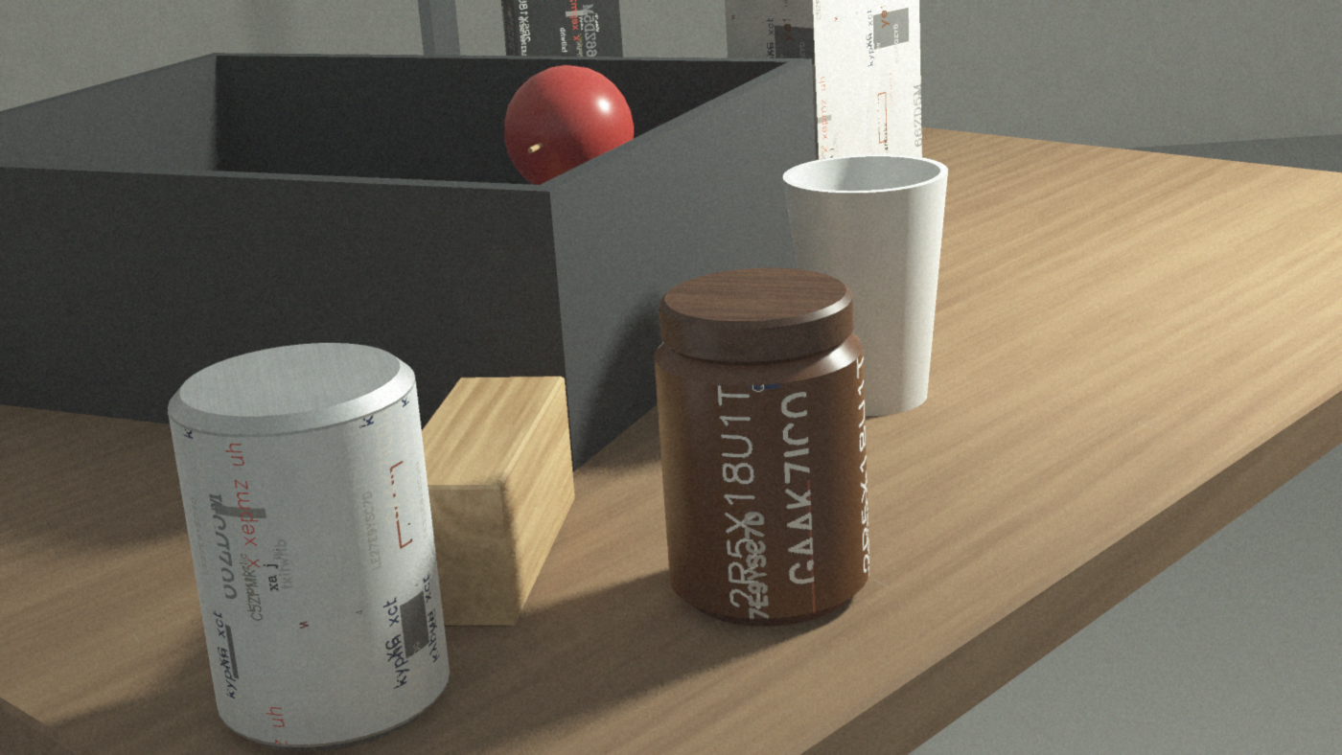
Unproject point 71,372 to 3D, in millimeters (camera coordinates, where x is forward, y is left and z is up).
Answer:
(855, 285, 2)

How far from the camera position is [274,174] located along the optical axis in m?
0.78

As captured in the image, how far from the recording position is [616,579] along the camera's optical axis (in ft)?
2.14

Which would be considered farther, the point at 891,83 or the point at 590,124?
the point at 891,83

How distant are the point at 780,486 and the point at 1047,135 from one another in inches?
155.05

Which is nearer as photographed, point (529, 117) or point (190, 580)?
point (190, 580)

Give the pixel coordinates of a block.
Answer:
(497, 492)

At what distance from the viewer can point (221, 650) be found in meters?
0.55

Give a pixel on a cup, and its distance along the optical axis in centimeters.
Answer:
(876, 259), 76.0 centimeters

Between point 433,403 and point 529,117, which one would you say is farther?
point 529,117

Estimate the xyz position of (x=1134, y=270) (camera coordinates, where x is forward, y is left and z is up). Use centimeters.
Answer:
(97.4, -25.1, 5.8)

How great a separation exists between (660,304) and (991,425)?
226 millimetres

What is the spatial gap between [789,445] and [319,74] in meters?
0.60

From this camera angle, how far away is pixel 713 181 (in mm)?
861

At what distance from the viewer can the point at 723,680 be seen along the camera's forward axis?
0.58m

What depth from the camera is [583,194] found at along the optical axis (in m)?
0.74

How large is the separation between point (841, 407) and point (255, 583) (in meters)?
0.19

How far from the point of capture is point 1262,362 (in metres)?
0.82

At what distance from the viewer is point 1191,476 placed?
70.7cm
